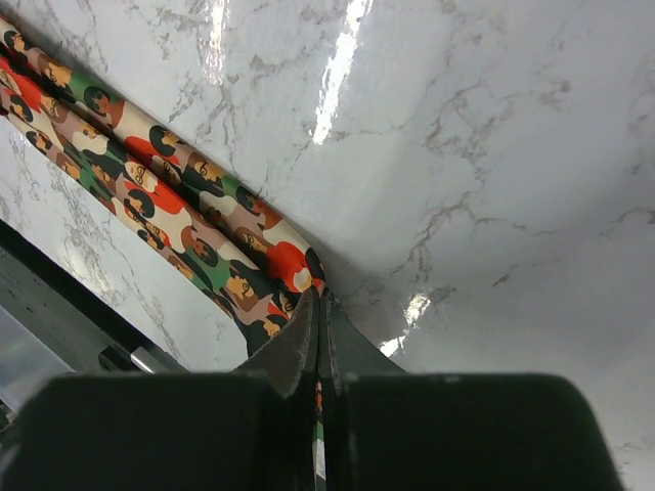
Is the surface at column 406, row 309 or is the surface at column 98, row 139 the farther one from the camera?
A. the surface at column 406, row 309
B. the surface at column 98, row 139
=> B
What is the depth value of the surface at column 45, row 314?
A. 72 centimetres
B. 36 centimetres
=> B
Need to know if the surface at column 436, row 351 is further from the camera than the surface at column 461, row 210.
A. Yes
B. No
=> A
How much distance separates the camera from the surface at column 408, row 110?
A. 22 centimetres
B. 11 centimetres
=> B
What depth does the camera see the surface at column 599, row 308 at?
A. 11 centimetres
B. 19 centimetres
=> A
